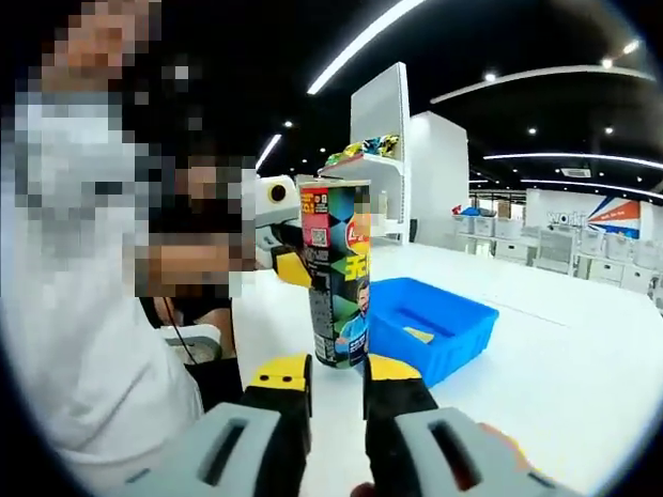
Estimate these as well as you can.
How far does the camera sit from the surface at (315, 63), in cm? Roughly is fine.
216
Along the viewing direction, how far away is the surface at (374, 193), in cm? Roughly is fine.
150
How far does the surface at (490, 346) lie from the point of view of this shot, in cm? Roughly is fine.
28
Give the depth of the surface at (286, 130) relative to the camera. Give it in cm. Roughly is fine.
417
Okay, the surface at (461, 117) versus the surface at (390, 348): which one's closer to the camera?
surface at (390, 348)
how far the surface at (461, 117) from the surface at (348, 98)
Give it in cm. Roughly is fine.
208
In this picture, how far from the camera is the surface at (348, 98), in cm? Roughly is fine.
303
